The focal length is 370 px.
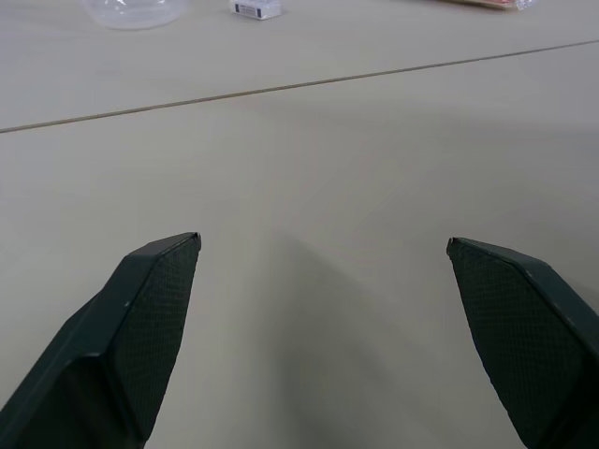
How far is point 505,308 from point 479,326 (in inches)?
0.49

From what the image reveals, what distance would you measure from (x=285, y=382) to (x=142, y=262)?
2.38 inches

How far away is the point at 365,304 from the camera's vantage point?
5.04 inches

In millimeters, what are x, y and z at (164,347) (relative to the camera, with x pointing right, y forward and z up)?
(-28, 75, -25)

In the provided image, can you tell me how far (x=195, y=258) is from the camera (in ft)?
0.320

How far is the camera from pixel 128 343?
0.199ft

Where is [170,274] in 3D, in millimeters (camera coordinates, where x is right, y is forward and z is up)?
(-28, 79, -10)

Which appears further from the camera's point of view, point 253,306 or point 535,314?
point 253,306

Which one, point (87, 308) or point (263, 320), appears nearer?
point (87, 308)

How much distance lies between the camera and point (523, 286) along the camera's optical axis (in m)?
0.069

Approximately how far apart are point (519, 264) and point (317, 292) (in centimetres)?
7.3

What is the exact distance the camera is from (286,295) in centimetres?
13.3

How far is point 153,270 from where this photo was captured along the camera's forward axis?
0.070 meters

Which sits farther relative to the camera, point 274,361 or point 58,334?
point 274,361

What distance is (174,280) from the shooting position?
0.269ft

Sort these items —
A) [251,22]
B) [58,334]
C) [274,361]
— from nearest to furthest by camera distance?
[58,334] → [274,361] → [251,22]

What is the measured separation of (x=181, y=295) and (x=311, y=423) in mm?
50

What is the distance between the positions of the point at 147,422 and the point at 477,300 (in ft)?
0.245

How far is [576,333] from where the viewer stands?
0.189 feet

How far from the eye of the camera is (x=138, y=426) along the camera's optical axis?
64mm

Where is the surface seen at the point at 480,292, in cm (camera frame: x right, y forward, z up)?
(4.2, 8.5, -1.5)

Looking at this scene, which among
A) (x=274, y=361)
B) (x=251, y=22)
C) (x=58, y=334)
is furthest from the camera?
(x=251, y=22)
